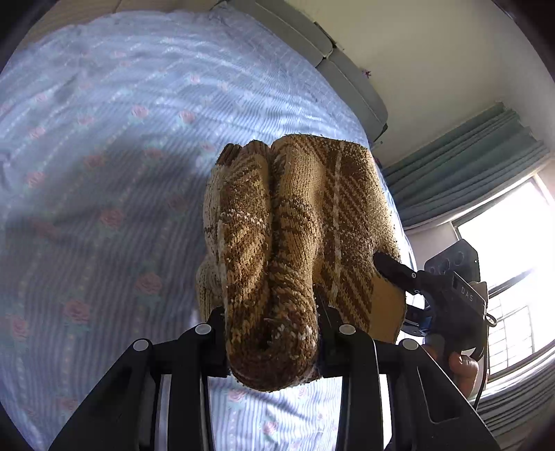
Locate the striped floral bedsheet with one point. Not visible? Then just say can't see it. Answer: (104, 139)
